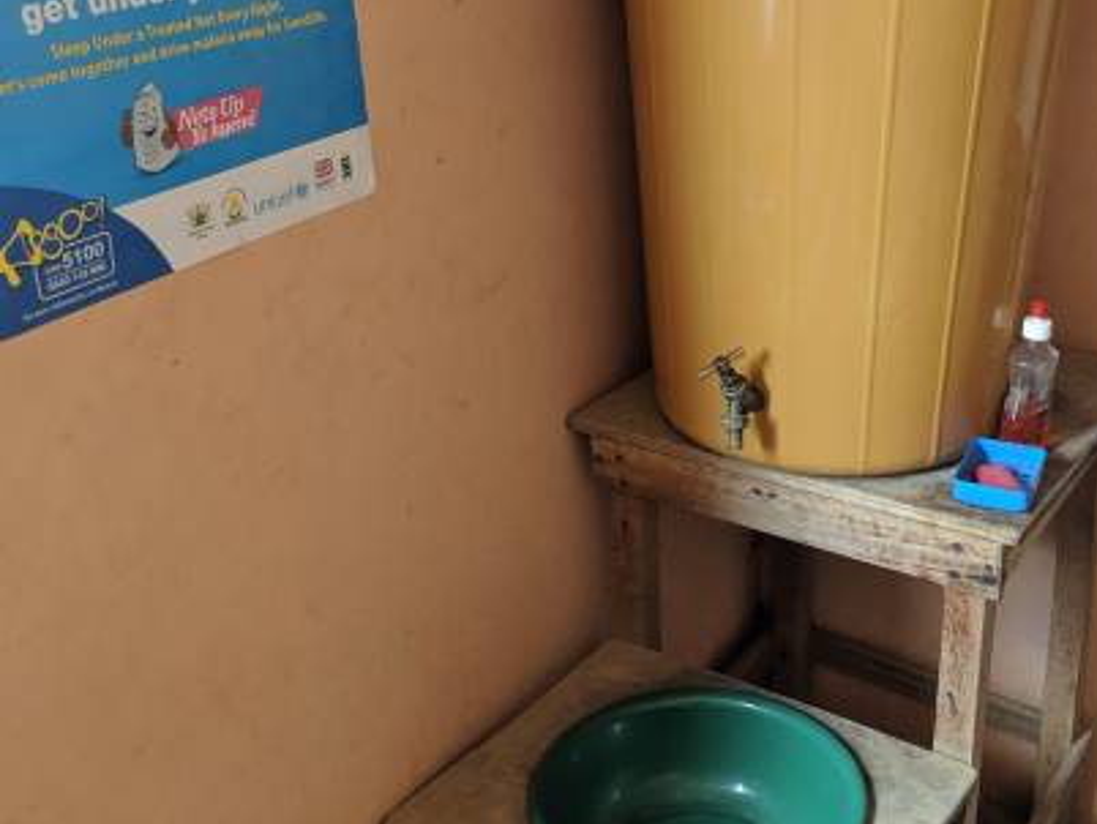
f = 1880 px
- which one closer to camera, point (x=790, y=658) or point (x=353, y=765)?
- point (x=353, y=765)
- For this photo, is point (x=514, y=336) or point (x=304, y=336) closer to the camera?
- point (x=304, y=336)
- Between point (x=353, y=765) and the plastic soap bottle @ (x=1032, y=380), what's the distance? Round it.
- 80 centimeters
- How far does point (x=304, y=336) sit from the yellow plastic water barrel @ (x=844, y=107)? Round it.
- 54 centimeters
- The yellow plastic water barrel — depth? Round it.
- 175 centimeters
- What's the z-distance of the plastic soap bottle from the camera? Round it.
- 197 centimeters
